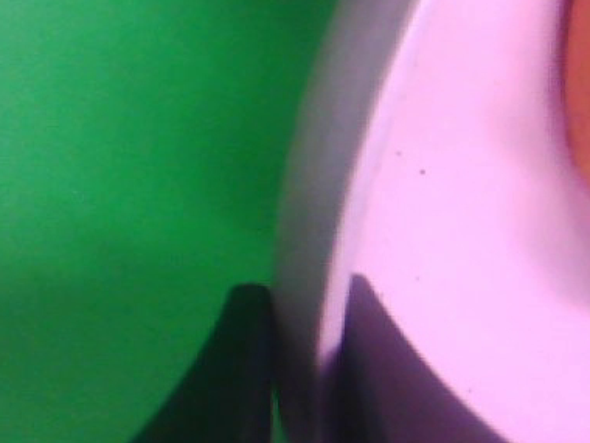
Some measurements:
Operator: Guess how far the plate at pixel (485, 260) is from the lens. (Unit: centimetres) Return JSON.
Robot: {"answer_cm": 15.1}
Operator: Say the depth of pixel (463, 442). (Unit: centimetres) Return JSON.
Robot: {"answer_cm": 8.1}
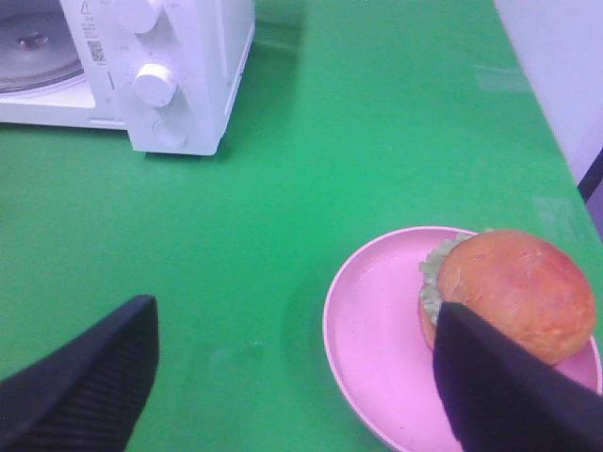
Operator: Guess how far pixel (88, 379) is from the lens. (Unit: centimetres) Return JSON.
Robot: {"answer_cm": 7.5}
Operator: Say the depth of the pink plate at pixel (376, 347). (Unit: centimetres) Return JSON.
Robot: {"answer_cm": 39.1}
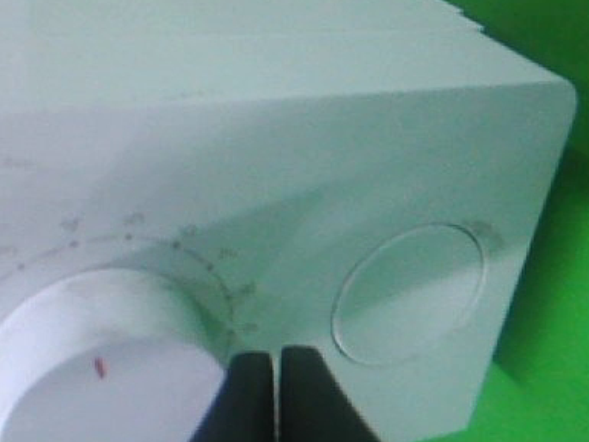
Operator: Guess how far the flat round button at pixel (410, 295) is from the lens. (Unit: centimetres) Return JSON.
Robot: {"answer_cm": 14.8}
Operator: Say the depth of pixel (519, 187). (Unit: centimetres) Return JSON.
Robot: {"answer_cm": 14.6}
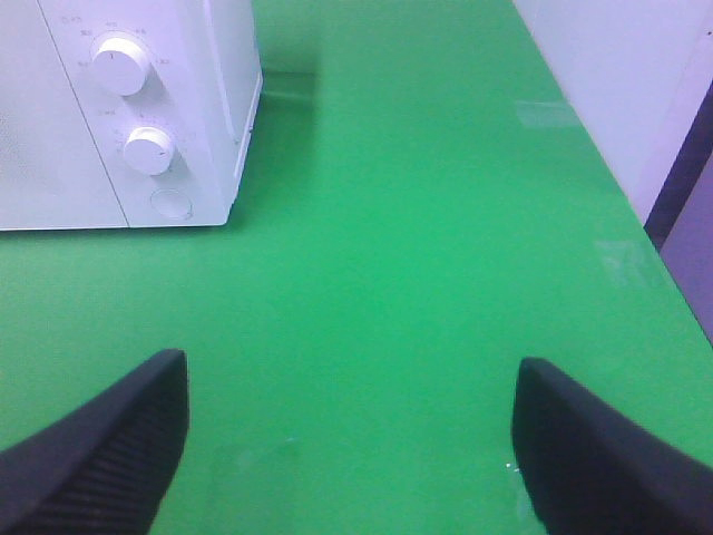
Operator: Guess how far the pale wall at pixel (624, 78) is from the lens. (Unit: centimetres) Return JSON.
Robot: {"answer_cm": 57.6}
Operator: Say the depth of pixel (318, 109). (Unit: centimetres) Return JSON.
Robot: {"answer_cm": 69.9}
